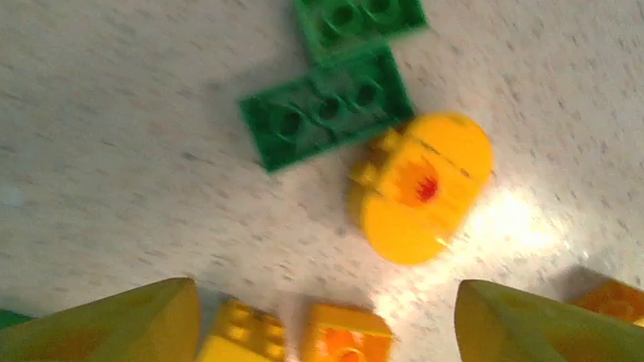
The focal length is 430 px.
Going sideways from the right border of the picture to the orange brick at <347, 353>, would the path cross the yellow brick at <237, 355>'s horizontal position?
no
Which word wrongly describes where the orange brick at <347, 353> is relative to the yellow brick at <237, 355>, right or left?
left
